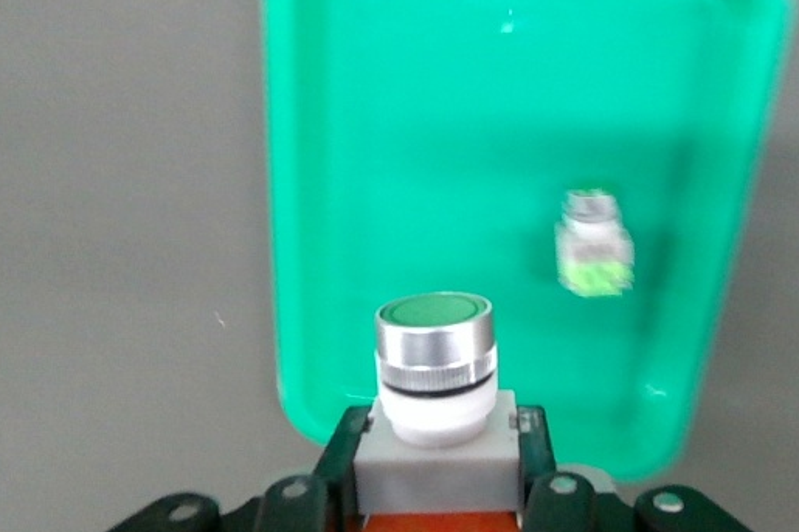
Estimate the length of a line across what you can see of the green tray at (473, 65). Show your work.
Physical span ≈ 26.3 cm
Edge pixels: (271, 169), (744, 213)
Span in the image = sqrt((744 - 271)^2 + (213 - 169)^2) = 475 px
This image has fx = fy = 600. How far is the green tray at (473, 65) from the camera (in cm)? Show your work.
Distance from the camera = focal length * physical span / span in the image = 600 * 26.3 / 475 = 33.2 cm
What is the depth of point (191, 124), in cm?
35.9
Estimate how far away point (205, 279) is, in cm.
39.7
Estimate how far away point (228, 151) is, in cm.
36.3
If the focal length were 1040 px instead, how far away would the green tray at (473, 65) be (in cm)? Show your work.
Distance from the camera = focal length * physical span / span in the image = 1040 * 26.3 / 475 = 57.6 cm
